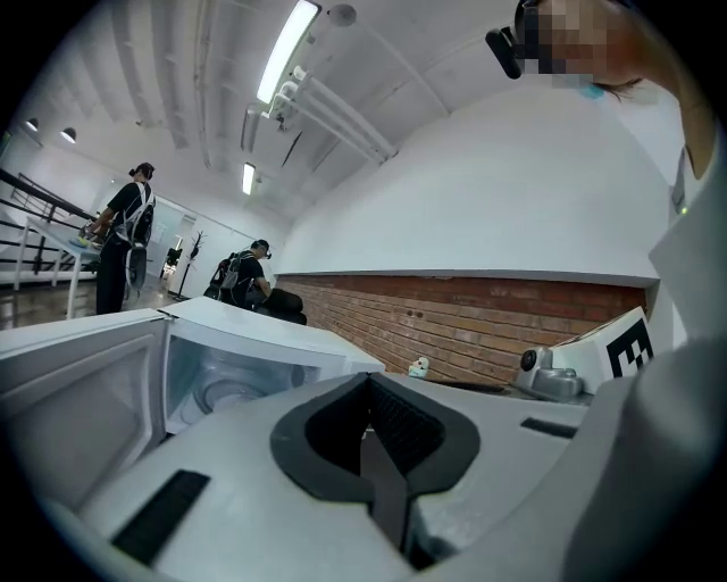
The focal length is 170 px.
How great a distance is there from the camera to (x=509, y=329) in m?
0.593

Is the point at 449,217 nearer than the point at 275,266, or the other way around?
the point at 449,217

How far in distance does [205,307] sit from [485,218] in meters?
1.071

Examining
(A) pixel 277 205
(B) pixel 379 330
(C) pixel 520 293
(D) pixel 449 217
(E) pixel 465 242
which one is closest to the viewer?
(C) pixel 520 293

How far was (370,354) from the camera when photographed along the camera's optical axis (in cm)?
112.8

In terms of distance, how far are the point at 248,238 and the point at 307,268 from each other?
278.1 cm

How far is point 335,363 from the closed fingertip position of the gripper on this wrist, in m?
0.262

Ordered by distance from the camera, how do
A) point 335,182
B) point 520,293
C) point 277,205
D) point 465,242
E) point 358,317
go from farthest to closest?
1. point 277,205
2. point 335,182
3. point 358,317
4. point 465,242
5. point 520,293

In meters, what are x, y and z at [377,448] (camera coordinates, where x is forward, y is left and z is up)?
(0.390, -0.038, -0.463)

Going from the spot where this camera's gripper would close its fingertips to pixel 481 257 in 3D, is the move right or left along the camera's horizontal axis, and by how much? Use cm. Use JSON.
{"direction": "right", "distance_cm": 50.5}

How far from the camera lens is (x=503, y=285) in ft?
2.172

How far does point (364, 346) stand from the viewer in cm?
120.2

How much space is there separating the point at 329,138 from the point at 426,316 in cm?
253.2

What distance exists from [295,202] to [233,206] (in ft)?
5.451

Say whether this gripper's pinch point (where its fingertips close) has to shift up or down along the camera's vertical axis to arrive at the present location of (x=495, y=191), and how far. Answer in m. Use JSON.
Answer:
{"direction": "up", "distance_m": 0.541}

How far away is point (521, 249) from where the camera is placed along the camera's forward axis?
1.760 ft

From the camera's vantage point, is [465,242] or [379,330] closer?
[465,242]

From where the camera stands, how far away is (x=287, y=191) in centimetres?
326.9

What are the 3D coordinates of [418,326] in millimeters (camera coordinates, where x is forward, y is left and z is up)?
(940, -308, -219)

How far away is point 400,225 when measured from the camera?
3.710 feet

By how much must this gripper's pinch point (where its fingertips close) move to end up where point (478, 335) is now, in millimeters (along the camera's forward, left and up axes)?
(574, -513, -163)

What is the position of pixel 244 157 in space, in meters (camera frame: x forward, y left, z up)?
(2.033, 1.928, 2.116)

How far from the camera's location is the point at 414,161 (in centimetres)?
126.3

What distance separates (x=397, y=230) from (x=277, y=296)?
112.2cm

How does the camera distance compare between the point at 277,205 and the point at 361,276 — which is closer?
the point at 361,276

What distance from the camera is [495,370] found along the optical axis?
579mm

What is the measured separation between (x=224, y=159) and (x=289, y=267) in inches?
121.63
